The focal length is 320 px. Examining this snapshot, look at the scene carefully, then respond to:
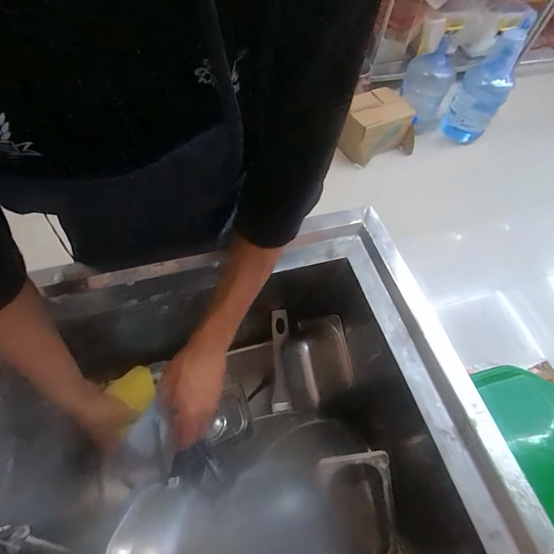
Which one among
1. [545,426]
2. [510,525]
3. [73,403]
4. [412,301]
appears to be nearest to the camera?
[510,525]

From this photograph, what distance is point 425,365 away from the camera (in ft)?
1.49

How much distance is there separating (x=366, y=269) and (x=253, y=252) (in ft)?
0.79

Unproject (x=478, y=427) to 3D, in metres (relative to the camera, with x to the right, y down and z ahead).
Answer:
(0.253, 0.188, 0.406)

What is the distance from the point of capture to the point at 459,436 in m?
0.41

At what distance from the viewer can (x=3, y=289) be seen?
0.35 m

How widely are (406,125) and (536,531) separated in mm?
2088

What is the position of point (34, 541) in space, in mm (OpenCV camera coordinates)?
(-269, 294, 361)

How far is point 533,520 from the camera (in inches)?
13.99

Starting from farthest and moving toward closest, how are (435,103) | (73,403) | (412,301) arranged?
(435,103)
(412,301)
(73,403)

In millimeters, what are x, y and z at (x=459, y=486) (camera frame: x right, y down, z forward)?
(216, 248, 386)

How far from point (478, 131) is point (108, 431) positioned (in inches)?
107.26

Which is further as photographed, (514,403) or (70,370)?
(514,403)

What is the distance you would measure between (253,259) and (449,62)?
87.97 inches

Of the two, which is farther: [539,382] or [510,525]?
[539,382]

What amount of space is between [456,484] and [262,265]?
0.35 metres

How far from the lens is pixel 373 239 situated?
21.45 inches

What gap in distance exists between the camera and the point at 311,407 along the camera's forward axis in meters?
0.60

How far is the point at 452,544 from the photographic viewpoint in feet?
1.34

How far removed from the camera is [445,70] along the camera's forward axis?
193.3 cm

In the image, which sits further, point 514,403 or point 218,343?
point 514,403

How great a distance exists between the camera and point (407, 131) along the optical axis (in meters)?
1.98

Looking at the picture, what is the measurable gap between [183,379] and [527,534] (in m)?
0.41
